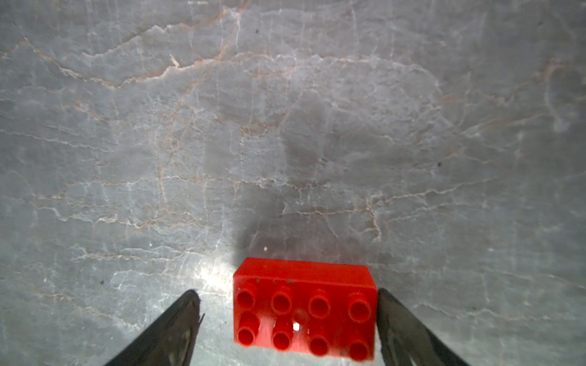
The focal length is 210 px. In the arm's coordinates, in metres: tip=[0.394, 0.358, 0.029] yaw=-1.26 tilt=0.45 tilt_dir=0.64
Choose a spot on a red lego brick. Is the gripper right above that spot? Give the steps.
Red lego brick: pixel (304, 307)
Going straight down, the gripper lands at: (288, 299)
Error right in the image ~ 0.009 m
Error up in the image ~ 0.000 m
Image right, in the arm's axes = (cos(yaw), sin(yaw)) = (cos(-1.26), sin(-1.26)) = (0.306, -0.952)
Image up, in the arm's axes = (-sin(yaw), cos(yaw)) = (0.952, 0.306)
Move = error right * image right + error up * image up = 0.009 * (0.306, -0.952) + 0.000 * (0.952, 0.306) = (0.003, -0.009) m
Target = tip + move = (0.394, 0.358) + (0.003, -0.009) = (0.397, 0.349) m
Length of the move = sqrt(0.003**2 + (-0.009)**2) = 0.009 m
Lined up (within 0.02 m)? 0.009 < 0.02, so yes
